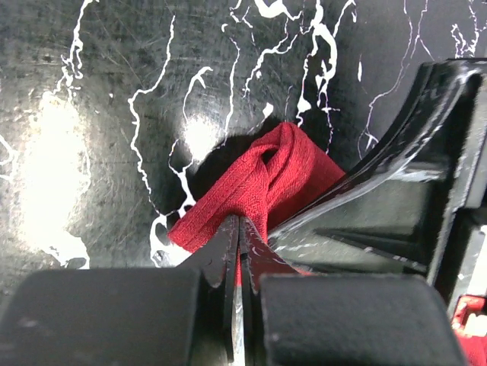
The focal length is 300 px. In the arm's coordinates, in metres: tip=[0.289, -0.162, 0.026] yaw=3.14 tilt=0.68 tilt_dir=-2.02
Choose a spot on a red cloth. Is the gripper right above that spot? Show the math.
Red cloth: pixel (262, 191)
Where the gripper would land: (230, 213)
Offset right in the picture ~ 0.007 m
Offset up in the picture ~ 0.019 m
Picture right, in the arm's axes = (cos(yaw), sin(yaw)) = (cos(3.14), sin(3.14)) = (-1.000, 0.002)
Picture up, in the arm's axes = (-sin(yaw), cos(yaw)) = (-0.002, -1.000)
Move = offset right * picture right + offset up * picture up = 0.007 * (-1.000, 0.002) + 0.019 * (-0.002, -1.000) = (-0.007, -0.019) m
Target = tip + move = (0.289, -0.162) + (-0.007, -0.019) = (0.282, -0.181) m
Length of the move = sqrt((-0.007)**2 + (-0.019)**2) = 0.02025 m
Lined up (within 0.02 m)? 0.02025 >= 0.02, so no
